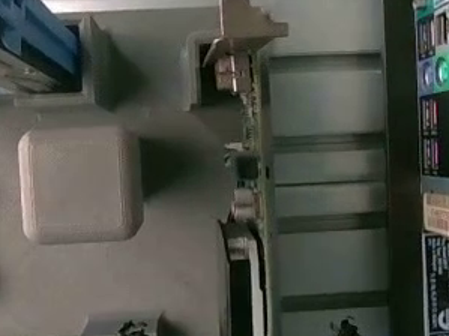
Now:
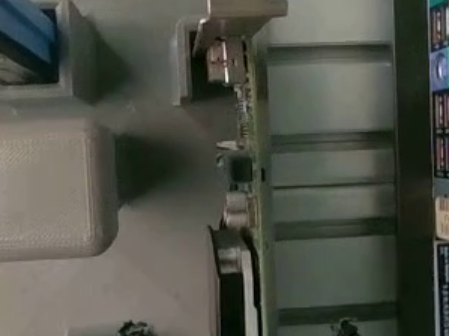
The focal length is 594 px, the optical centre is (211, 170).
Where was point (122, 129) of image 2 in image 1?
[139, 133]
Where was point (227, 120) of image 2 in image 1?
[234, 124]
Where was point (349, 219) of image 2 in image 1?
[345, 214]
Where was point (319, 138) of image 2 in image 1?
[317, 140]
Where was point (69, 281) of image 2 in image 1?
[90, 271]
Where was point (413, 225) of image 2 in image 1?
[402, 218]
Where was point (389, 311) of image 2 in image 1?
[382, 299]
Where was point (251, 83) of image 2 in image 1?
[256, 92]
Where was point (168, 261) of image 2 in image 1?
[180, 253]
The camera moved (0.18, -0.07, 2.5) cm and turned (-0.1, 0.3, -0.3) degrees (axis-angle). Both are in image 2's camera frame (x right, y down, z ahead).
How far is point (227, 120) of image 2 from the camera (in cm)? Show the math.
Match in image 1: (234, 124)
Lens distortion: small
With the camera's turn undone = (234, 124) rotated by (0.1, -0.3, 0.3) degrees = (231, 123)
Parallax in x = 231 - 227 = 4 px, too small to triangulate
Depth ≈ 26.3 cm
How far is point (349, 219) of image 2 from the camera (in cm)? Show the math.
Match in image 1: (345, 214)
Lens distortion: small
With the camera's turn undone = (345, 214) rotated by (0.1, -0.3, 0.3) degrees = (341, 214)
Parallax in x = 341 - 349 = -8 px, too small to triangulate
Depth ≈ 27.2 cm
